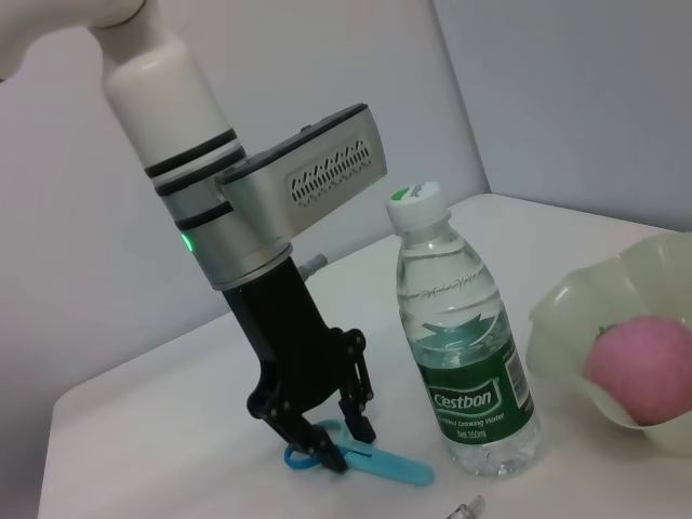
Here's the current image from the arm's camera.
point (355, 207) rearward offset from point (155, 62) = 0.523 m
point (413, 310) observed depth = 0.367 m
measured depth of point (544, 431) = 0.414 m
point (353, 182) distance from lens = 0.373 m
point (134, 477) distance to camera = 0.538 m
